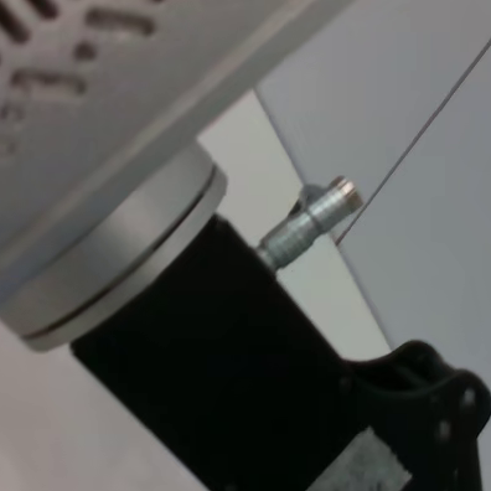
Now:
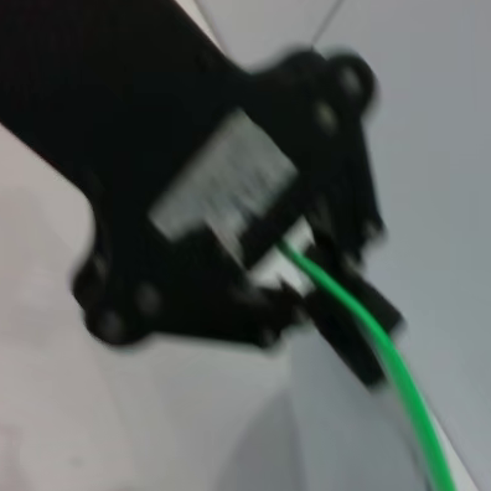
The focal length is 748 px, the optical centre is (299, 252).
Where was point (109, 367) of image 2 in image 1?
out of view
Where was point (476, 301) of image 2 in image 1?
out of view
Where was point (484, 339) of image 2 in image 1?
out of view
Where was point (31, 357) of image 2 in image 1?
out of view
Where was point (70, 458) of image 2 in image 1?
out of view
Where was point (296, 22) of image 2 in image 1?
[369, 159]
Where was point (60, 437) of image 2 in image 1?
out of view
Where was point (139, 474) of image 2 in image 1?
out of view
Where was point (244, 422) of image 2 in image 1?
out of view
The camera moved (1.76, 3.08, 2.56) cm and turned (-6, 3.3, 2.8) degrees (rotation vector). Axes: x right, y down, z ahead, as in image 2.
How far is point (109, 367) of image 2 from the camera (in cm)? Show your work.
Same point in image 1: out of view, so can't triangulate
Estimated depth ≈ 32.3 cm
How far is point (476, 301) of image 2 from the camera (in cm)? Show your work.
Same point in image 1: out of view, so can't triangulate
Estimated depth ≈ 43.0 cm
